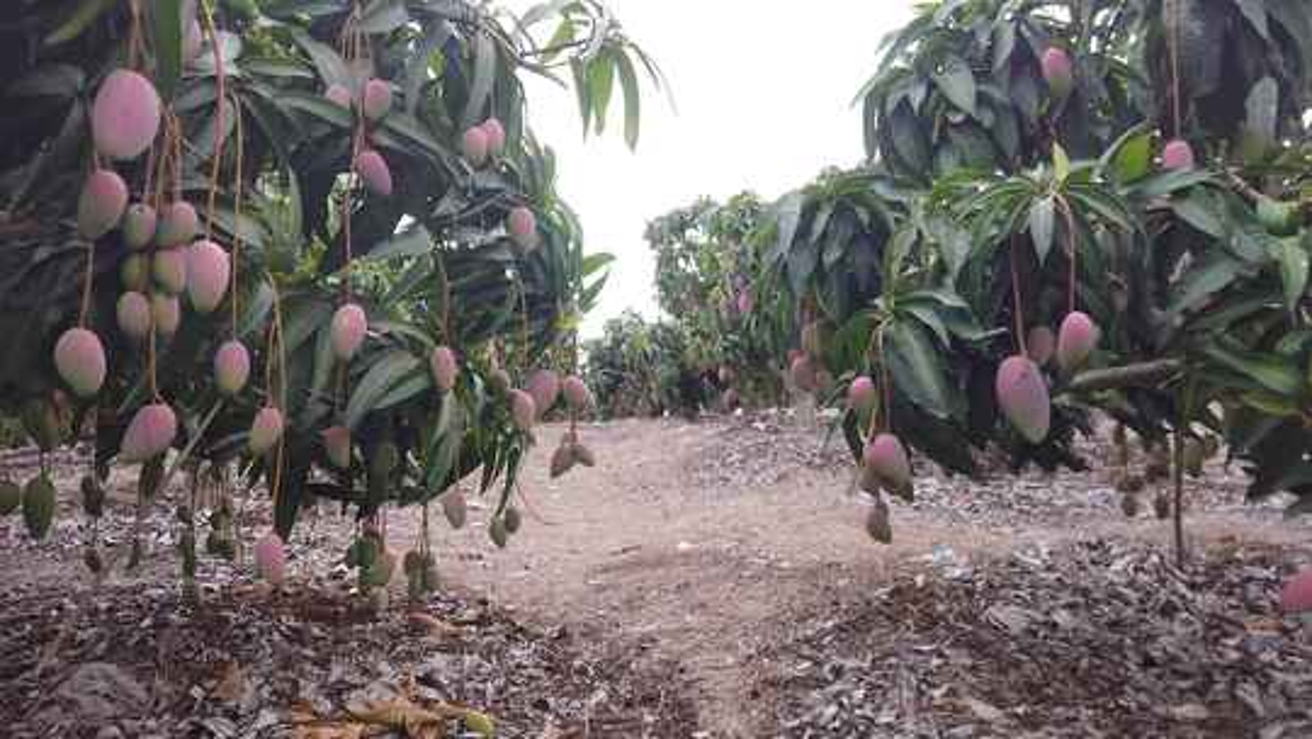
Which is further into the scene, the red-blushed mango at pixel <125, 115> or the tree branch at pixel <1126, 375>?
The tree branch.
Estimate, in the real 3D scene, the distance from the red-blushed mango at pixel <125, 115> to the tree branch at pixel <1126, 375>. No need to be exact.
About 1.6 m.
From the camera, how far is the spot at pixel <1045, 198>? No need to be exact.
About 2.7 m.
Would you say the spot at pixel <6, 261> sits under 1 m away from the camera?
No.
Say the depth of the spot at pixel <280, 249>. No need to be exact.
About 2.7 m.
Estimate the distance from the camera to the spot at pixel <1113, 348>. No need to be exact.
About 2.9 m.
